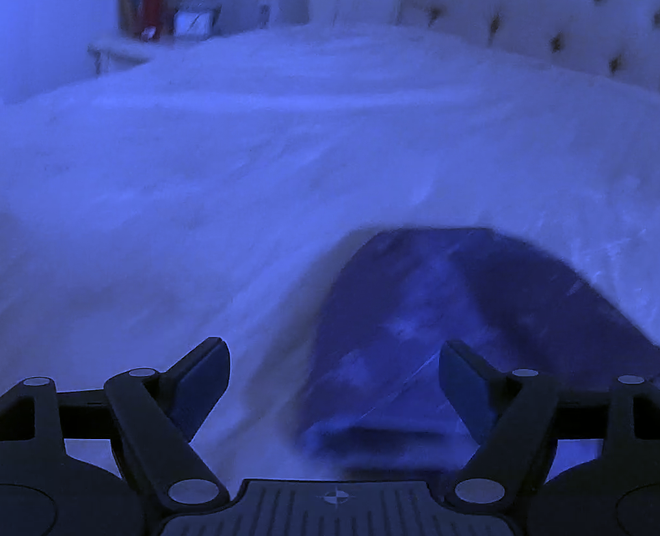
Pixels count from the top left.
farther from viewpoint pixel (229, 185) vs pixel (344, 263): Pixel (229, 185).
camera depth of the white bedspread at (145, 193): 375 mm.
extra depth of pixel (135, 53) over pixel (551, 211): 714 mm.
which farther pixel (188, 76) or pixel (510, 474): Pixel (188, 76).
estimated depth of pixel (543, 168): 577 mm.
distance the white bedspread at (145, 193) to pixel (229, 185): 75 mm.
